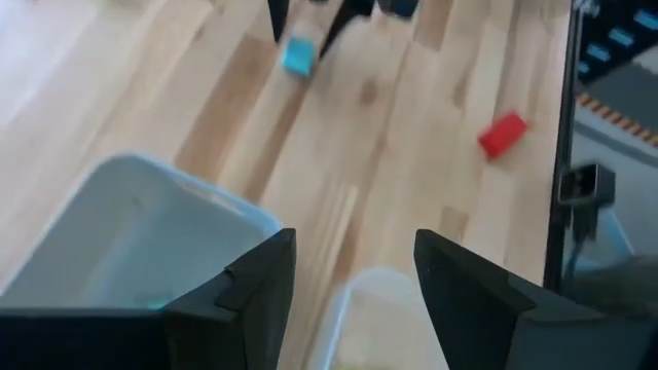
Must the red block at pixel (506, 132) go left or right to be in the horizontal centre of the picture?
left
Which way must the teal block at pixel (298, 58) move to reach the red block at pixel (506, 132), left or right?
right
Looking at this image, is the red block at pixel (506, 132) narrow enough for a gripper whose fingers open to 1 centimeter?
no
